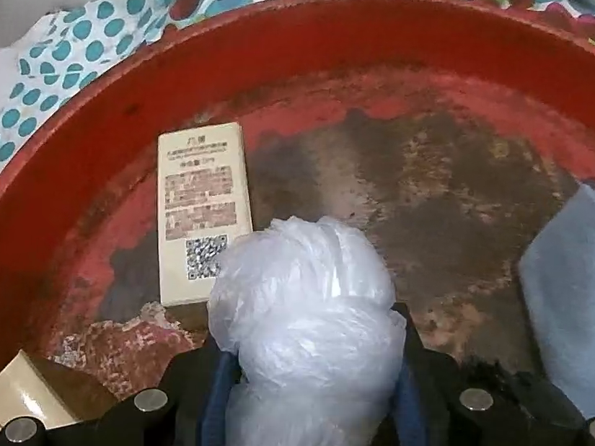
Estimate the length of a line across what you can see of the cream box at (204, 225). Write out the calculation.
Physical span ≈ 2.9 cm
Endpoints: (158, 227), (252, 223)
Apparent span = √((252 − 158)² + (227 − 223)²) = 94 px
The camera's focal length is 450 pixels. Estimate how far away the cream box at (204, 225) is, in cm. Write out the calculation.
Depth = focal length × physical span ÷ apparent span = 450 × 2.9 ÷ 94 = 13.9 cm
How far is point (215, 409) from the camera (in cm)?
8.0
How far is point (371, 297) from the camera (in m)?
0.099
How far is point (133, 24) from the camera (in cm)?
40.1
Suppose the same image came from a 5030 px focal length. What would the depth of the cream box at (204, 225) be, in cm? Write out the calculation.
Depth = focal length × physical span ÷ apparent span = 5030 × 2.9 ÷ 94 = 155.2 cm
